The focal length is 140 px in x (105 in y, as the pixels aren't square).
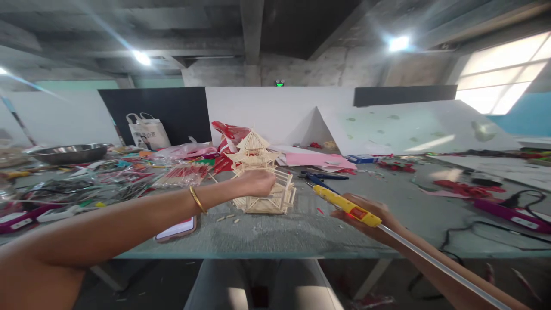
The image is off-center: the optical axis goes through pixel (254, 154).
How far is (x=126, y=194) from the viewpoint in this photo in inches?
17.55

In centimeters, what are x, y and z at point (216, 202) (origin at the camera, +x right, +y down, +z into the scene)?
(-5.5, 9.3, 19.6)

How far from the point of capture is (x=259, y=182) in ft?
0.80

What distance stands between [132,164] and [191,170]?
41.8cm

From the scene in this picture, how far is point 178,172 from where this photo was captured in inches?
23.21

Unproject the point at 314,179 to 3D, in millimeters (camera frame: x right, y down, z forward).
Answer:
(231, 133, 525)

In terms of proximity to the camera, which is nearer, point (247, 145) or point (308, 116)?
point (247, 145)

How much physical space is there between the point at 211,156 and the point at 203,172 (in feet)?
0.87

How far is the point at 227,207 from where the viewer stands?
0.39 m

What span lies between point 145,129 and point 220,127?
60.9 cm

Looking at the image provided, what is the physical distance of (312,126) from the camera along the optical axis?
3.513 ft

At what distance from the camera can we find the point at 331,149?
3.234 feet

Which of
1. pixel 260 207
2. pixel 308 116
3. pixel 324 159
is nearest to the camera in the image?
pixel 260 207

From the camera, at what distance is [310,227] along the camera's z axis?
1.031 feet

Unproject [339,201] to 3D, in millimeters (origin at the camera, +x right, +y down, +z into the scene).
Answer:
(141, 104, 224)

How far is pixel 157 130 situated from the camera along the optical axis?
1016 millimetres

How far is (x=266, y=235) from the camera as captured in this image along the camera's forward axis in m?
0.29

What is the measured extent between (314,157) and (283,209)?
0.46m

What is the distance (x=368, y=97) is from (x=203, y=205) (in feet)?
4.71

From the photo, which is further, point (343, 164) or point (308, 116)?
point (308, 116)

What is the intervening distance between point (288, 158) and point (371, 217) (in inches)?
20.84

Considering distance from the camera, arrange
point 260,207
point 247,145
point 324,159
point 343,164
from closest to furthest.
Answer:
point 260,207, point 247,145, point 343,164, point 324,159
